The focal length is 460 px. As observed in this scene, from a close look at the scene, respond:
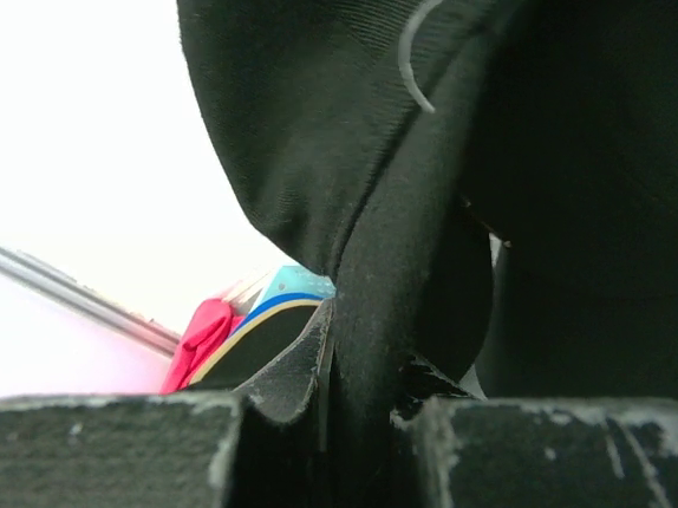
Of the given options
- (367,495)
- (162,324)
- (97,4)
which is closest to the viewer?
(367,495)

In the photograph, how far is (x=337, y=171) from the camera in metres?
0.099

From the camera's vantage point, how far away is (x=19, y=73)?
509 mm

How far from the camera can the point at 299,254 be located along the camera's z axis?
125 millimetres

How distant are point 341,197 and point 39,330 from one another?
708 mm

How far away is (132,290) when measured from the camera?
730 mm

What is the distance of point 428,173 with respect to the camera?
7.7 centimetres

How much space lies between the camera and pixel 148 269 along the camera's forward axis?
700 mm

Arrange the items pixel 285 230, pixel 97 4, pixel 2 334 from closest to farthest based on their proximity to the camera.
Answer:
pixel 285 230, pixel 97 4, pixel 2 334

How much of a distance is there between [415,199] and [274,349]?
0.331 meters

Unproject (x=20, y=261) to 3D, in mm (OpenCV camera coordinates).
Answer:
(-453, 11, 670)

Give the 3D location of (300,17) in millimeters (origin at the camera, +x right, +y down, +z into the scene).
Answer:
(-8, -49, 95)

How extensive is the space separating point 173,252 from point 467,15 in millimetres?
656

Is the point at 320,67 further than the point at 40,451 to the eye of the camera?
Yes

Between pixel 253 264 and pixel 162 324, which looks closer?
pixel 253 264

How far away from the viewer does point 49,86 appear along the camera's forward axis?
518mm

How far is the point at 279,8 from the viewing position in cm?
9.6

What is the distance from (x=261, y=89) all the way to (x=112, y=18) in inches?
18.29

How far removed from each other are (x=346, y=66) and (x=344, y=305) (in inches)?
1.91

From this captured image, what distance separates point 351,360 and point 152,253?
65.1 centimetres

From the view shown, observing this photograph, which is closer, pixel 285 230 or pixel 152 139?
pixel 285 230

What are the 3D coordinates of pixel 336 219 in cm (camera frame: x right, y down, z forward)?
(-0.1, -0.8, 10.3)

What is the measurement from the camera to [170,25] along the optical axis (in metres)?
0.473
